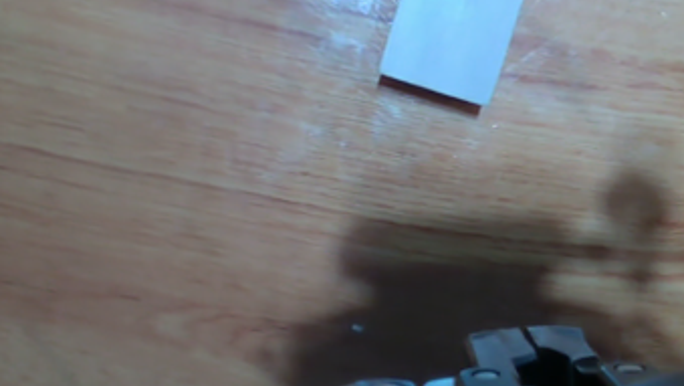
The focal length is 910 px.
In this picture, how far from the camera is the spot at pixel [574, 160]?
about 16.6 inches
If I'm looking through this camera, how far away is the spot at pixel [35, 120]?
about 17.2 inches
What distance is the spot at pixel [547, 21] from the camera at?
about 16.3 inches
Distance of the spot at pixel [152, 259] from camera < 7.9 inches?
no
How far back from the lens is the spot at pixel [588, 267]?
about 16.9 inches
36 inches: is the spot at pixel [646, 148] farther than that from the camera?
no
